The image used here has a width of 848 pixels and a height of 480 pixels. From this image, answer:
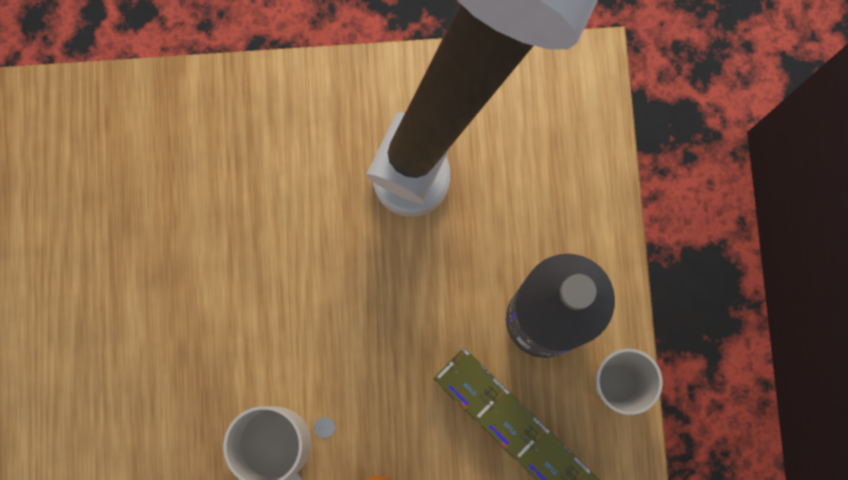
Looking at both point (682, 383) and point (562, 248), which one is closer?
point (562, 248)

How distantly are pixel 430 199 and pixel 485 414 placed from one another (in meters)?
0.248

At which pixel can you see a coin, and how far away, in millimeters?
(324, 427), 1272 millimeters

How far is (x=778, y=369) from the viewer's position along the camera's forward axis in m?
1.892

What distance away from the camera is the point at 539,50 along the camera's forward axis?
4.390 feet

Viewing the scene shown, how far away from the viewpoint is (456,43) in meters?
0.701

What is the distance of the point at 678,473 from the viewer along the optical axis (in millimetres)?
1896

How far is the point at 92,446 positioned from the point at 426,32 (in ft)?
3.370

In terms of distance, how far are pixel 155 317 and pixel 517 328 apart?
0.424 metres

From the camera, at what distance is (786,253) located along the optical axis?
181.1cm

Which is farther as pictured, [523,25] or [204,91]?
[204,91]

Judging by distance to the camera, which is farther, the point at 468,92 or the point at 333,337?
the point at 333,337

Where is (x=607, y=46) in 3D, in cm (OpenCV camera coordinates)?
(21.8, -22.9, 133.8)

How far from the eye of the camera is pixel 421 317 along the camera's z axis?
1292 mm

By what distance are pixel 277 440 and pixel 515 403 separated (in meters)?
0.271

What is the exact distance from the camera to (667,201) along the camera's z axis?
196.5 cm

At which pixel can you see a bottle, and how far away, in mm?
(560,306), 1009 mm

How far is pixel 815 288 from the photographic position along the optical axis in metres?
1.687

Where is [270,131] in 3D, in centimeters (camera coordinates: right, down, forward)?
(-18.0, -12.7, 132.6)
